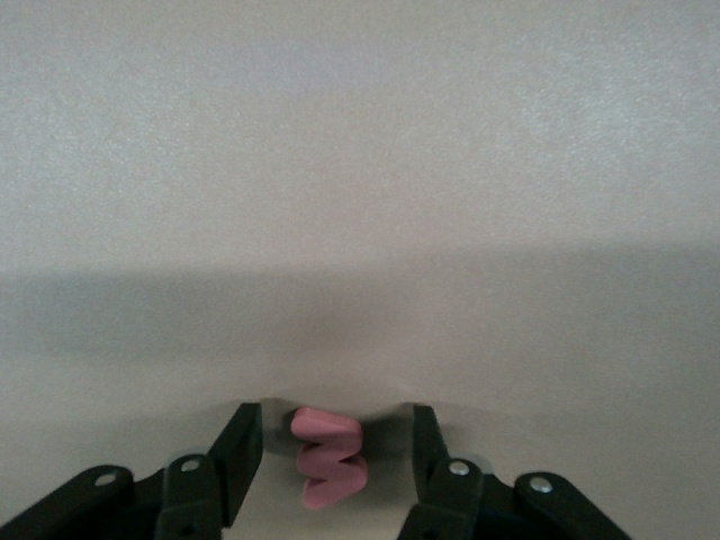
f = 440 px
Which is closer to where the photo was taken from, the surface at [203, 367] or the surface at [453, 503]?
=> The surface at [453, 503]
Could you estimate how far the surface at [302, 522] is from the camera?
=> 6.4 inches
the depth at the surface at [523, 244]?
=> 5.7 inches
